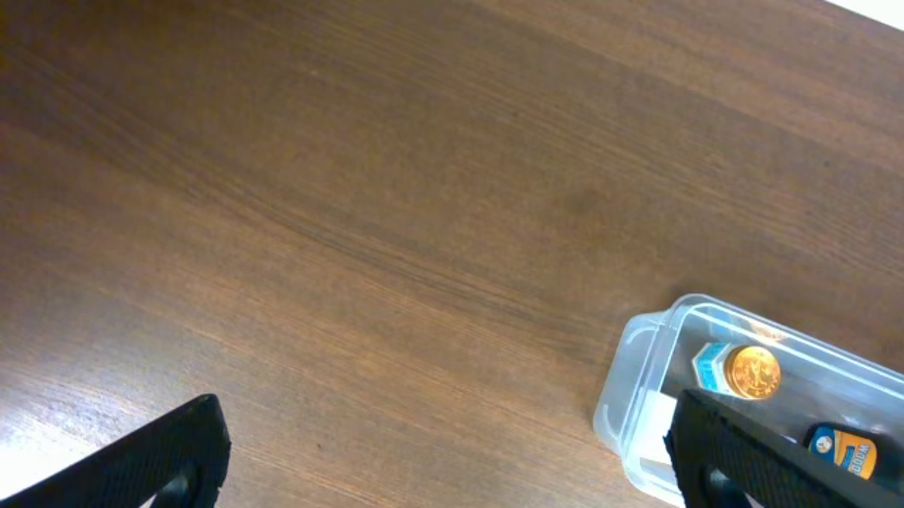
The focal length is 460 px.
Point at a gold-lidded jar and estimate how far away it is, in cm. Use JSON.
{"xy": [752, 361], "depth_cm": 34.1}
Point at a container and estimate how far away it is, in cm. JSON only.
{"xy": [842, 390], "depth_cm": 39.7}
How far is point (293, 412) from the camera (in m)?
0.376
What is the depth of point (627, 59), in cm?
43.6
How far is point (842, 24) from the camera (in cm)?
45.2
